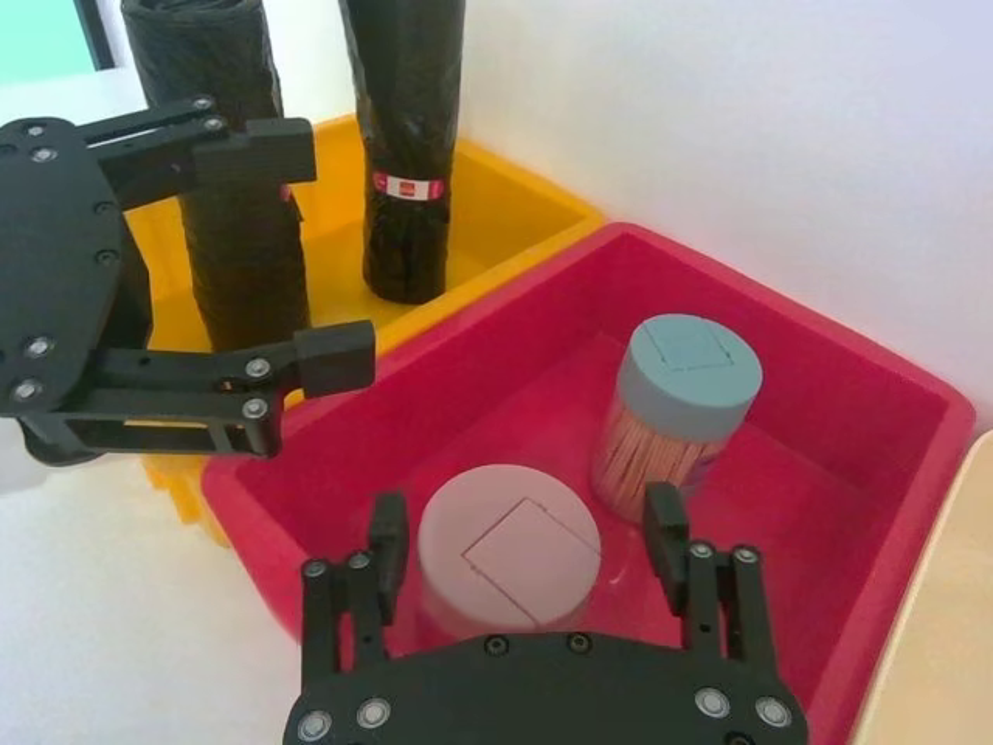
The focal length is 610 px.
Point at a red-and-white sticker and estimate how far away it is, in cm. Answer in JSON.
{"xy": [408, 190], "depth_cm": 29.6}
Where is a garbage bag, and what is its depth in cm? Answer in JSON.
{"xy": [194, 47], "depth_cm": 19.4}
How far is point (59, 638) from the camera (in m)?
0.211
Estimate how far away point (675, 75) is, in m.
0.274
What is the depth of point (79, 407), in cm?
11.7
